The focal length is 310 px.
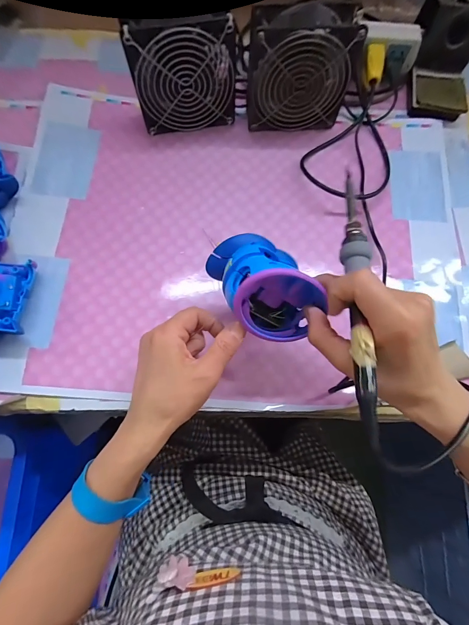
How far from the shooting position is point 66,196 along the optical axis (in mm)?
399

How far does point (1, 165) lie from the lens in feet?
1.250

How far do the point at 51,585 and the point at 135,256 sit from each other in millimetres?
311

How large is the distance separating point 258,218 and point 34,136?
1.037 ft

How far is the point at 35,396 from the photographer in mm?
324

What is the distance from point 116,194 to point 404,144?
0.394m

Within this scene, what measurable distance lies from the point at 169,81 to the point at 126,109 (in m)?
0.106

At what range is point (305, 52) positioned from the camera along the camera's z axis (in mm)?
348

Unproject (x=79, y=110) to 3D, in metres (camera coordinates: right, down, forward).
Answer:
(-0.210, -0.273, 0.433)

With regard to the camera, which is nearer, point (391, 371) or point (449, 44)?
point (391, 371)

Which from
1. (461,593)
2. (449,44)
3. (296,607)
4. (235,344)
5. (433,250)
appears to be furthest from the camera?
(461,593)

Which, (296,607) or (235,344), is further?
(235,344)

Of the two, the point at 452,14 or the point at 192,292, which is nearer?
the point at 192,292

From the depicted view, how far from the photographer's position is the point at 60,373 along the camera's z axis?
32.8cm

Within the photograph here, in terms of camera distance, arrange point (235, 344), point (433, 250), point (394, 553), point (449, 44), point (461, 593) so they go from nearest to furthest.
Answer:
point (235, 344) → point (433, 250) → point (449, 44) → point (461, 593) → point (394, 553)

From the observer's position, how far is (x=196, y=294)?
35.7cm

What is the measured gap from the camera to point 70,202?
15.64 inches

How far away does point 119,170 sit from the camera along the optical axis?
0.413 m

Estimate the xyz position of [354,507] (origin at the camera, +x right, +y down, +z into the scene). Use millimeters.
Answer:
(166, 270, 412)

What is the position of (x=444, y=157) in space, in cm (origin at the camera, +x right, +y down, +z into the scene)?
(28.3, -20.6, 42.1)

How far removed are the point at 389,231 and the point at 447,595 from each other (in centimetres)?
82.2

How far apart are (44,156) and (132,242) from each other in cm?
16.8

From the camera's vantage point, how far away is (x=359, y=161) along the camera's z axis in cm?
42.0
